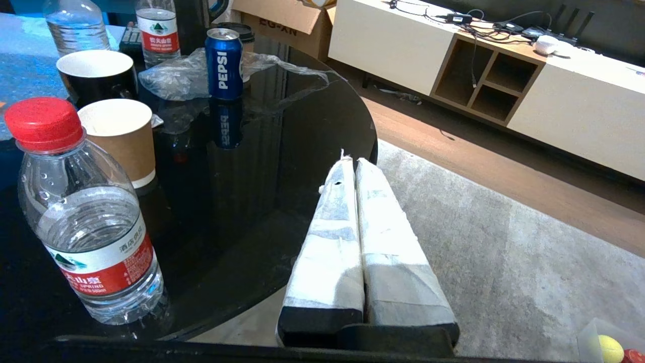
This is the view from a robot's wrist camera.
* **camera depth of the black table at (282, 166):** 20.2 inches.
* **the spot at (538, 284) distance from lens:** 39.0 inches.
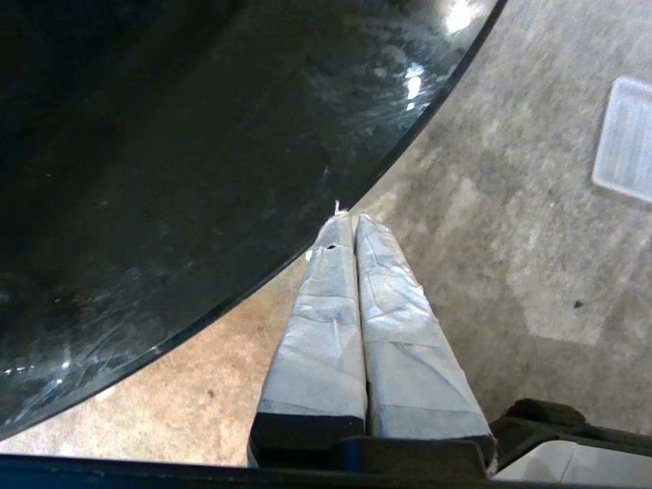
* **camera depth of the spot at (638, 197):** 27.6 inches.
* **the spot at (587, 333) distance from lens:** 26.2 inches.
